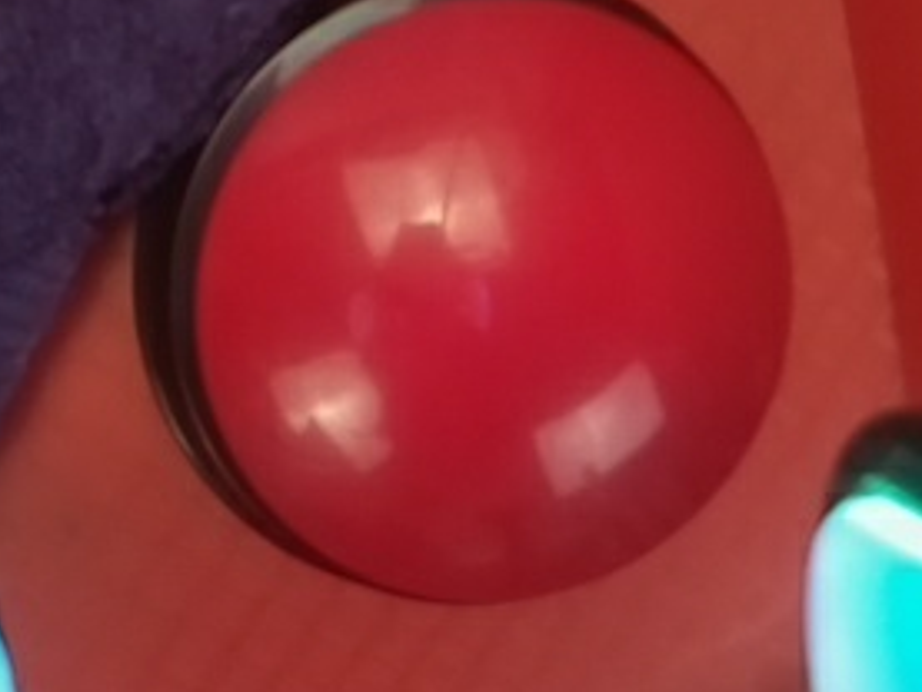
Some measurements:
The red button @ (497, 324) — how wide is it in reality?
Approximately 7.5 cm
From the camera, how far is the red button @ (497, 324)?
Approximately 12.5 cm
